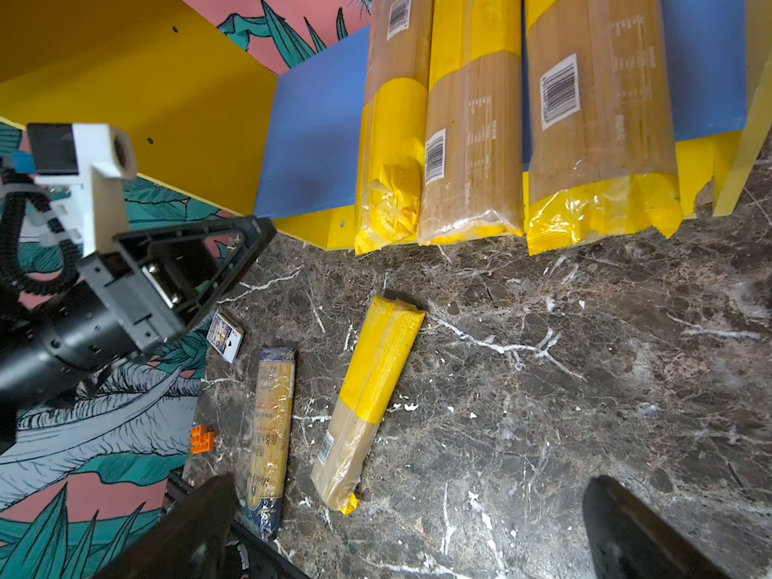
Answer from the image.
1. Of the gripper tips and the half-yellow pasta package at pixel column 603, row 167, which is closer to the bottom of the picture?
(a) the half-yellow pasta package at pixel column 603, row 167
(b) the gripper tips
(b)
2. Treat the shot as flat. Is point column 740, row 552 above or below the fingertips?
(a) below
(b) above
(a)
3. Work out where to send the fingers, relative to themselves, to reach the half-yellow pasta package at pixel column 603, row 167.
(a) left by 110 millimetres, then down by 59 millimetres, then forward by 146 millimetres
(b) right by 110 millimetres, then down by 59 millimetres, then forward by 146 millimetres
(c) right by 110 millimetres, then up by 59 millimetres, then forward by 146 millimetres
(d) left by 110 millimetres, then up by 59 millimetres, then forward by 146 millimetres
(c)
